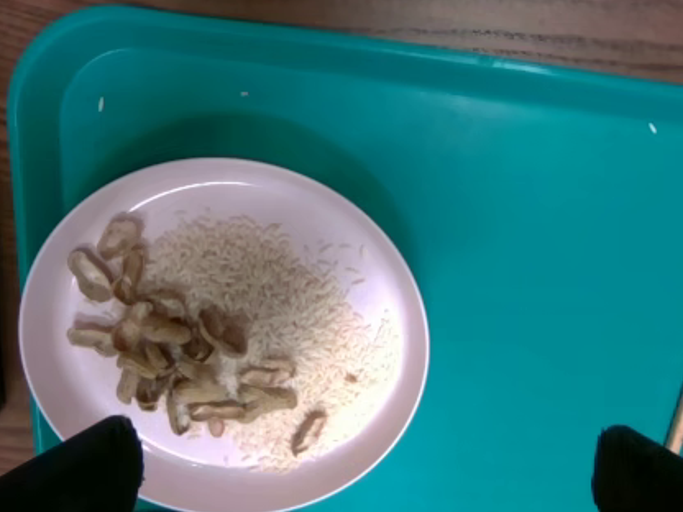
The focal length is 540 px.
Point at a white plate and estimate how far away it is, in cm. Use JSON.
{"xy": [176, 191], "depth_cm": 23.5}
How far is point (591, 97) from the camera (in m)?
0.23
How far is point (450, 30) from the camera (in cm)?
22.9
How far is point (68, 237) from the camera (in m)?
0.23
